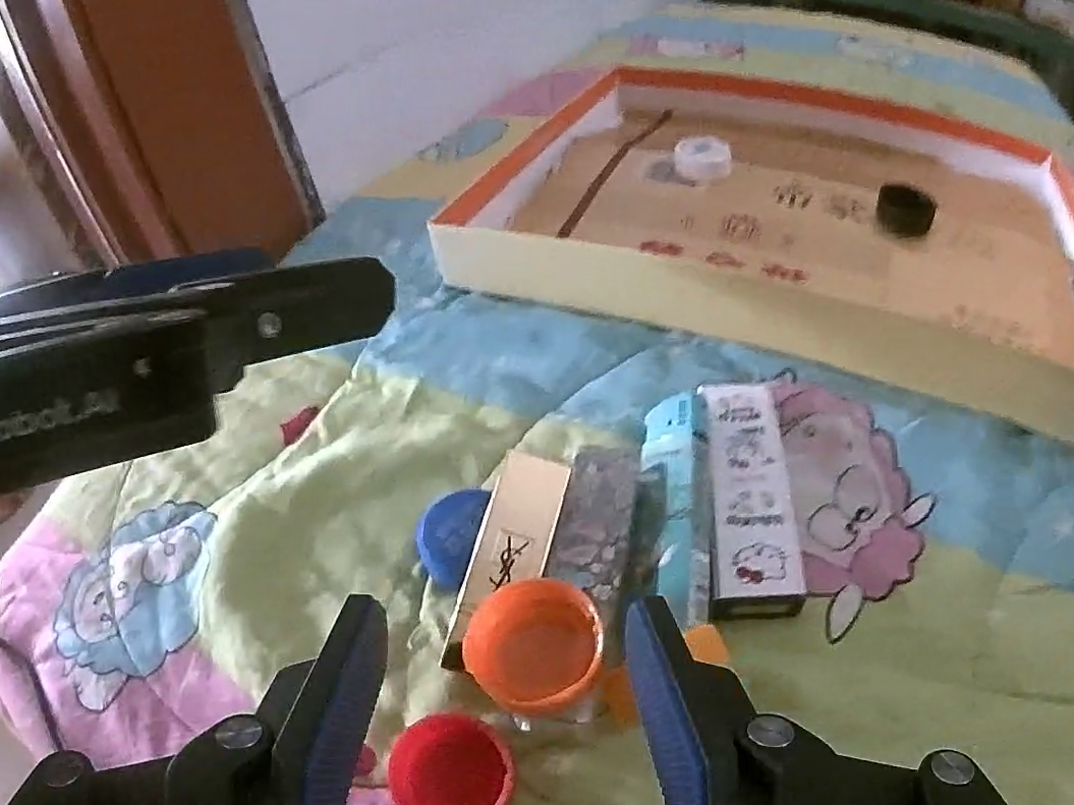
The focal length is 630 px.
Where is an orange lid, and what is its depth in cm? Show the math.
Position in the image: (530, 643)
Endpoints: (461, 646), (602, 646)
Size in pixels = 602 - 461 = 141 px
True size ≈ 3.2 cm
Depth = focal length * true size / size in pixels = 630 * 3.2 / 141 = 14.3 cm
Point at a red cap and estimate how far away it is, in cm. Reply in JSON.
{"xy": [451, 772], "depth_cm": 13.8}
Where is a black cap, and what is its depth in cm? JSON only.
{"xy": [904, 208], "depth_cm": 23.7}
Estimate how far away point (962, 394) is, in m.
0.18
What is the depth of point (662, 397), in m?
0.21
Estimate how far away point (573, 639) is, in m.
0.14
